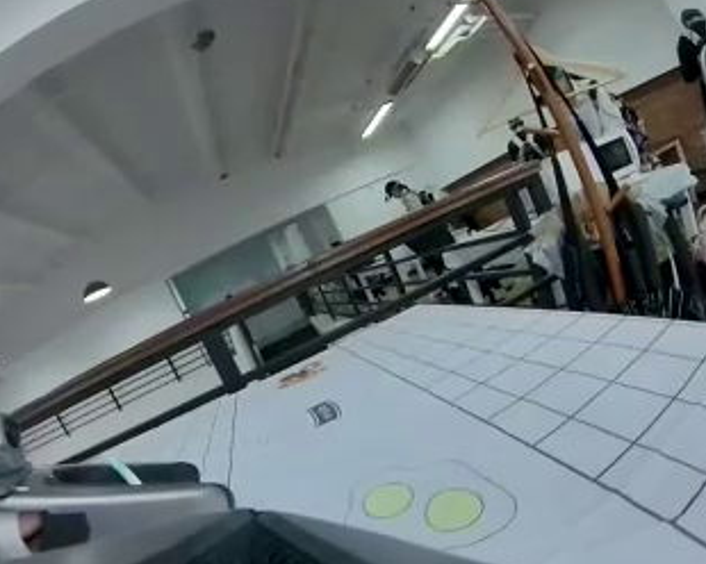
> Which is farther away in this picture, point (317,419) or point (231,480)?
Point (317,419) is deeper.
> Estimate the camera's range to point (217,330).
It's roughly 35.6 inches from the lens.
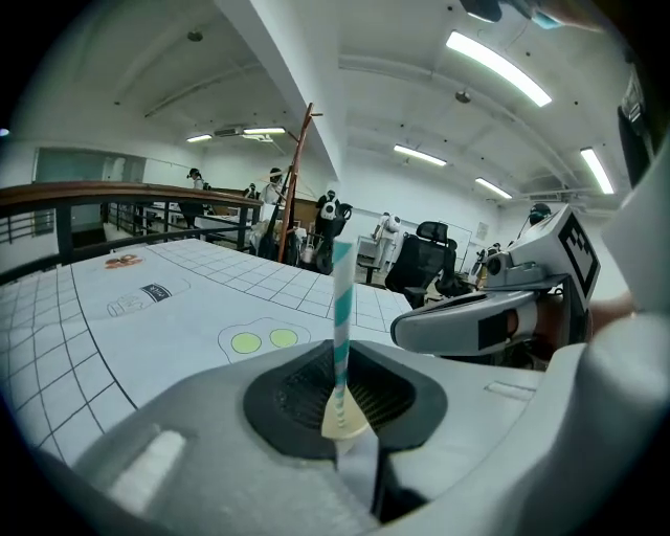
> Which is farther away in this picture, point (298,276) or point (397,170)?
Point (397,170) is deeper.
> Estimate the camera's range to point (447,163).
It's roughly 130.0 inches from the lens.
